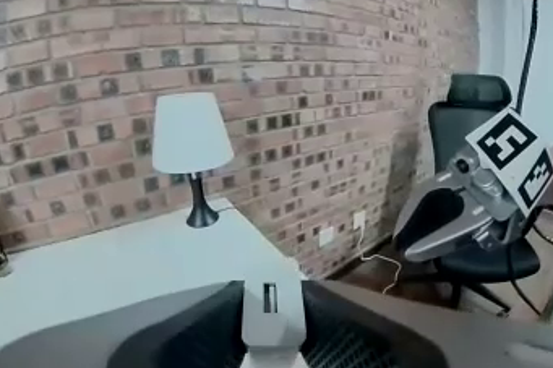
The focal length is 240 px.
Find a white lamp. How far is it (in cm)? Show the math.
Position in the image: (190, 145)
Edges: (153, 160), (229, 160)
Size in pixels = 229 - 153 = 76 px
Physical size ≈ 17.9 cm
Depth = focal length · physical size / size in pixels = 240 · 17.9 / 76 = 56.5 cm
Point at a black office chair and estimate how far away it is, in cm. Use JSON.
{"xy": [448, 127], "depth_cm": 101.5}
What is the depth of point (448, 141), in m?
1.021
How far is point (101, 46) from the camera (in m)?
0.511
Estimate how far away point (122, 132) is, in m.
0.597
